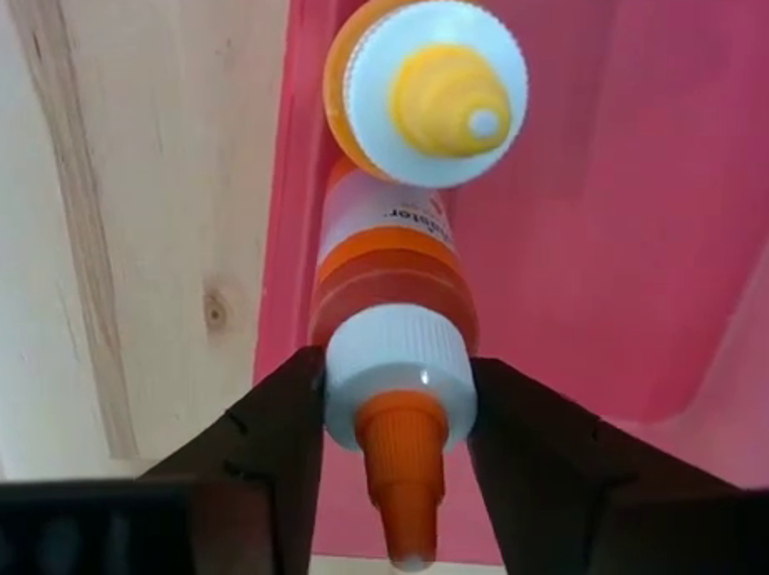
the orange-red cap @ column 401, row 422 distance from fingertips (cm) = 2.5
